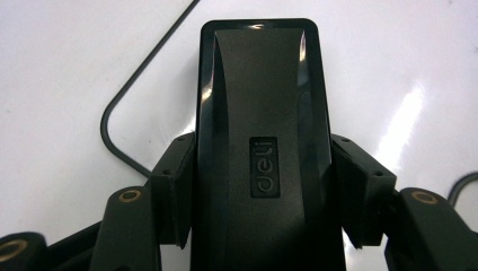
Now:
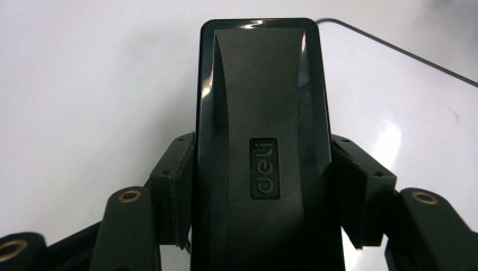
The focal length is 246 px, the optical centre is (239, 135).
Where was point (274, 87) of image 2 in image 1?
moved
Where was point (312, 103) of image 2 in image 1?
on the gripper
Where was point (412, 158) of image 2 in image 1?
[385, 49]
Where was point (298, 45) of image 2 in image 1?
moved
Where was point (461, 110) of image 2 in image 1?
out of view
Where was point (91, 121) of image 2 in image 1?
[16, 21]
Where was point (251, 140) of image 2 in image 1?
moved
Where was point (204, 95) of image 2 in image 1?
moved
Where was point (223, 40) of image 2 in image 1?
moved
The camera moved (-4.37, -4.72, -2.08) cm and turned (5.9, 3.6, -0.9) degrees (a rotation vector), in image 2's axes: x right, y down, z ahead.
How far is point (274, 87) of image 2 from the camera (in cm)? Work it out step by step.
Match in image 1: it moved, so can't triangulate
Estimated depth ≈ 8.7 cm
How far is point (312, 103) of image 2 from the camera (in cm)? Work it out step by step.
Match in image 1: it moves with the camera, so can't triangulate
Estimated depth ≈ 8.5 cm
